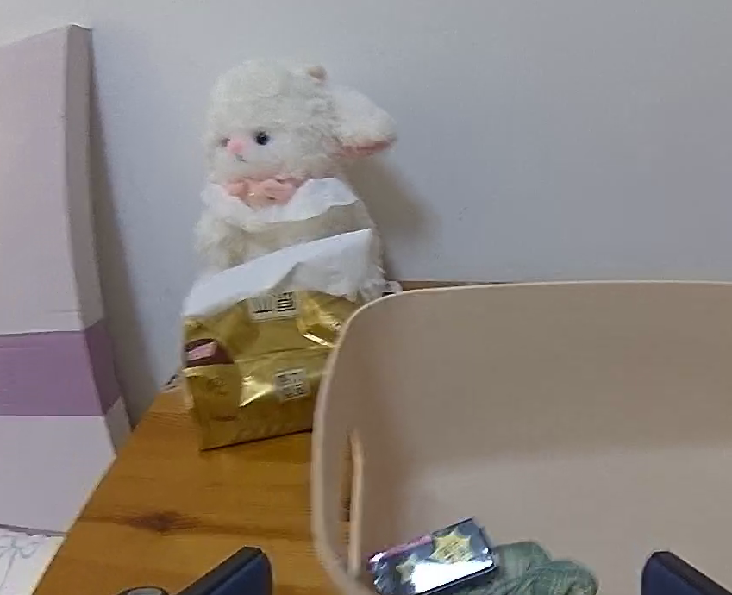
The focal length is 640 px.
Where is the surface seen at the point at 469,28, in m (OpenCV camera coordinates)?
(0.081, -0.234, 0.518)

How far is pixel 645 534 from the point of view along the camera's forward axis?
30.0 cm

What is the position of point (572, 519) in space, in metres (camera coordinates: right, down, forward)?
(0.109, 0.117, 0.317)

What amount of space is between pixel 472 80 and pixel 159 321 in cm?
40.4

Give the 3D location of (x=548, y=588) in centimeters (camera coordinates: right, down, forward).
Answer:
(6.7, 10.8, 21.6)

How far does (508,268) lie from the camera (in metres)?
0.601

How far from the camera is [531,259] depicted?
593 mm

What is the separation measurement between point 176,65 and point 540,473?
1.578 ft

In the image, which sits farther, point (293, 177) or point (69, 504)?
point (69, 504)

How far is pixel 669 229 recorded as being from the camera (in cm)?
55.5

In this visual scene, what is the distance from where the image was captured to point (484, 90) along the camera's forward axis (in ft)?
1.765

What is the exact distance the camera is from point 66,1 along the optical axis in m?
0.551

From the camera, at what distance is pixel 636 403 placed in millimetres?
333

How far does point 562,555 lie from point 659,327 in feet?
0.430

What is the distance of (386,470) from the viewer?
1.088 ft

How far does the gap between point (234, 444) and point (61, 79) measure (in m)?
0.386

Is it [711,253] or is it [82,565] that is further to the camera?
[711,253]

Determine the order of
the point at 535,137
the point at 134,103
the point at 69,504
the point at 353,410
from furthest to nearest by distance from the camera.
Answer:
the point at 69,504 → the point at 134,103 → the point at 535,137 → the point at 353,410

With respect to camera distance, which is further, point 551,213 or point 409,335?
point 551,213

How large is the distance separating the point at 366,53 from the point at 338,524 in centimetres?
44.9

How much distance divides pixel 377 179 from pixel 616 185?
21.7 centimetres

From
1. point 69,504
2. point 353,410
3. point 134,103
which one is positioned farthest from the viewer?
point 69,504

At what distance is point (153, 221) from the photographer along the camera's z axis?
63.6 centimetres
